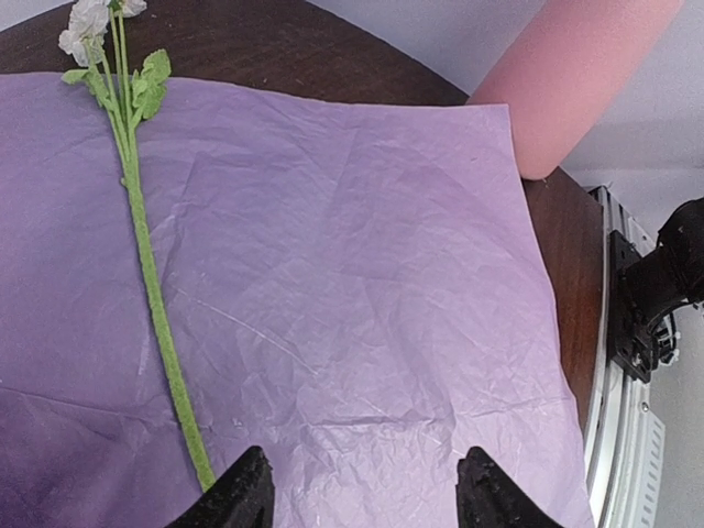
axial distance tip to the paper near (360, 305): 12.3 cm
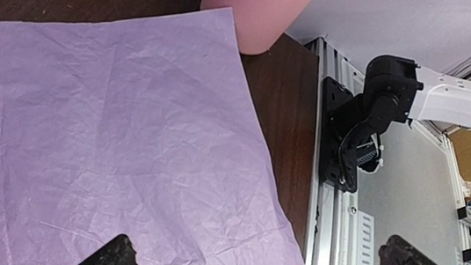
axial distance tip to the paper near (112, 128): 15.6 cm
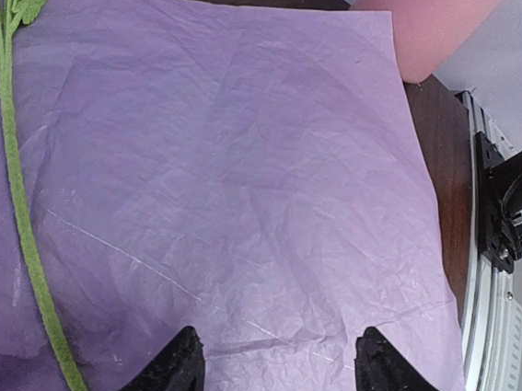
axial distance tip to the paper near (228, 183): 9.0 cm
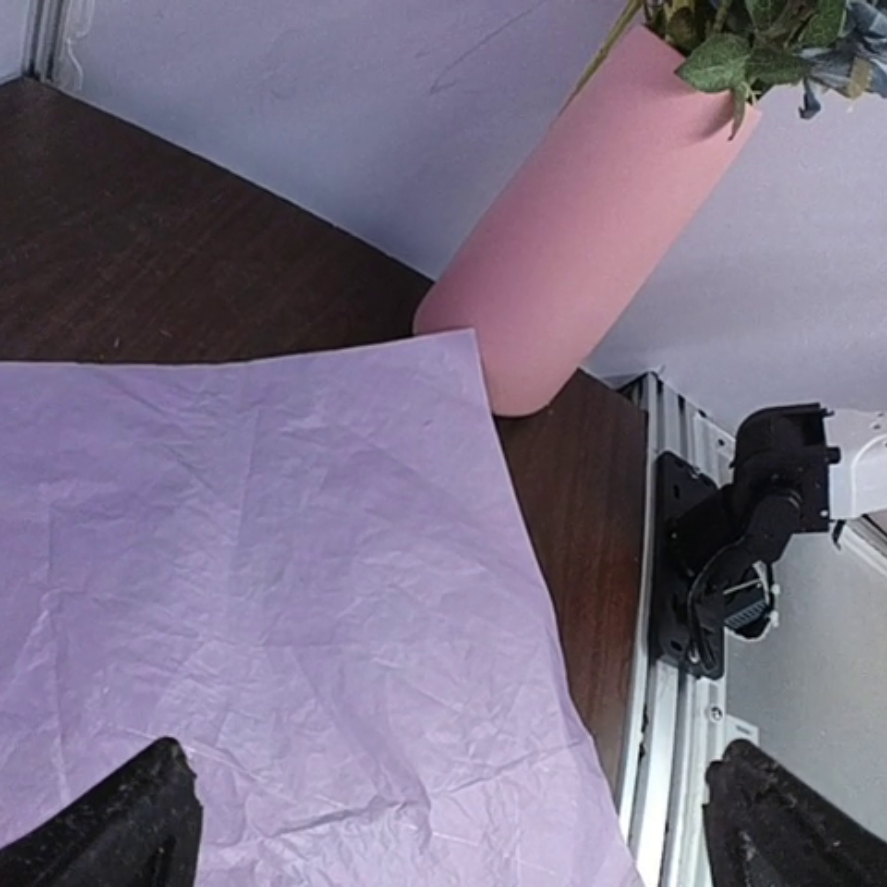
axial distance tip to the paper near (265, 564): 19.2 cm
